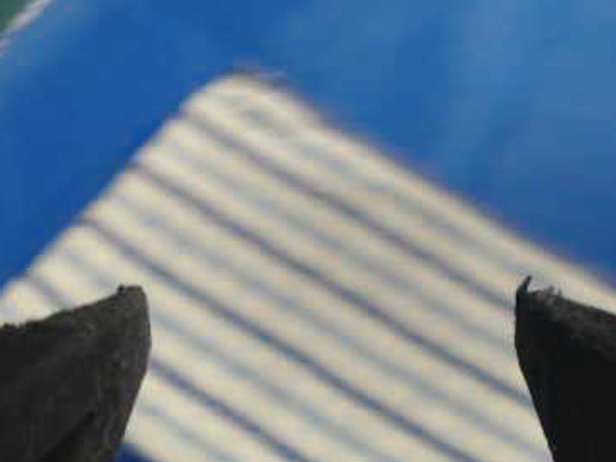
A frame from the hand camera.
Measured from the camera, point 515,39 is 42.4 centimeters away.
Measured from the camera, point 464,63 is 41.5 centimeters away.
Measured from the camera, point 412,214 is 37.2 centimeters away.
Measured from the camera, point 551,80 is 41.3 centimeters away.
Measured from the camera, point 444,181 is 38.1 centimeters away.
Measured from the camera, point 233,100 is 39.8 centimeters away.
